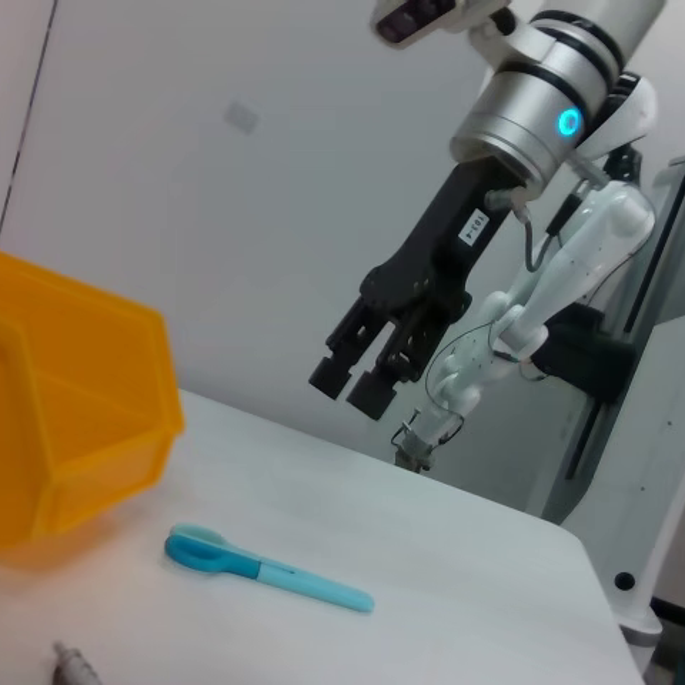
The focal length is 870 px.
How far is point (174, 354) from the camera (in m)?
0.848
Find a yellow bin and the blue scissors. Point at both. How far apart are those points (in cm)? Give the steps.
Yellow bin: at (6, 398), depth ≈ 38.6 cm
Blue scissors: at (199, 548), depth ≈ 47.7 cm
Offset in the image plane ≈ 11.6 cm
Depth offset = 47.7 - 38.6 = 9.1 cm
Straight-line distance = √(offset in the image plane² + depth offset²) = √(11.6² + 9.1²) = 14.7 cm
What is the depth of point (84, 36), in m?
0.810
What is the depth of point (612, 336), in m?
1.968
